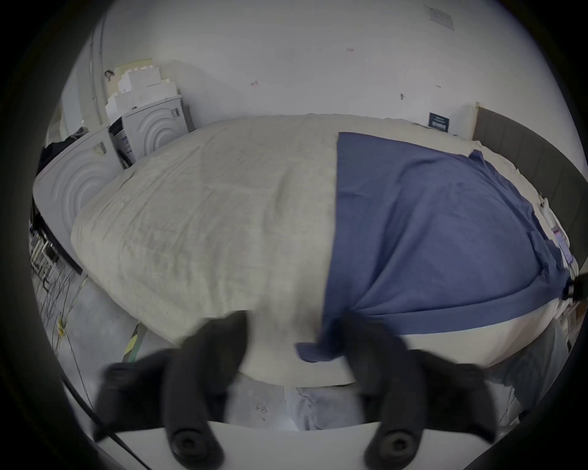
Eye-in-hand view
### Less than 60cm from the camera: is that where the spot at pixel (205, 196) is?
yes

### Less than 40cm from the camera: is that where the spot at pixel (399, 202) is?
yes

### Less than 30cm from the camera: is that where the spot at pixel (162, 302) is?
yes

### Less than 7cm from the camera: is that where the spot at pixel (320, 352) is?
no

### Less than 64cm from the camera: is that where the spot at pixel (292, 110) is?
no

